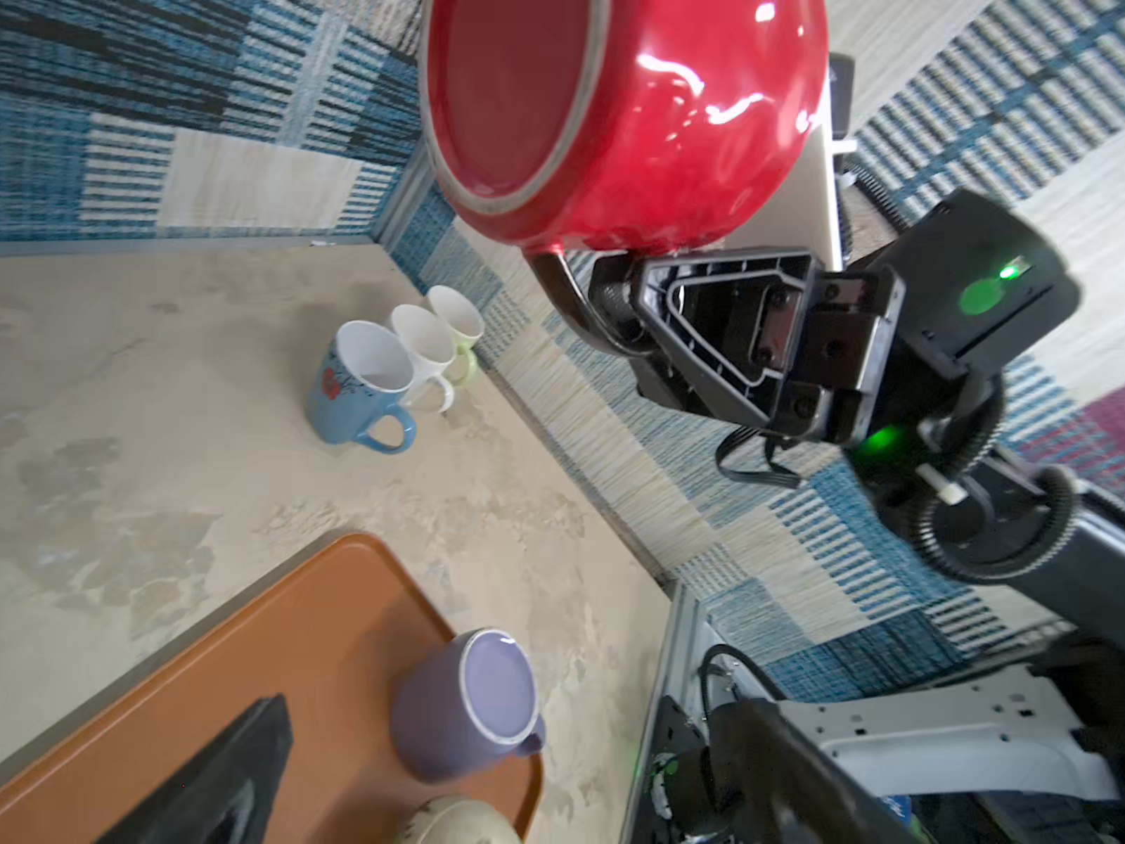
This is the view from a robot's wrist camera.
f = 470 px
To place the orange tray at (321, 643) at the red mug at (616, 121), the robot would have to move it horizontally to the right in the image.
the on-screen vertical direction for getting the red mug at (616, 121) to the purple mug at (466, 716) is down
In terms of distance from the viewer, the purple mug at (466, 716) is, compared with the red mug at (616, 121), farther.
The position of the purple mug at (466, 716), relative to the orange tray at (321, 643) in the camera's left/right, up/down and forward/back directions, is 117 mm right, 23 mm down and 50 mm back.
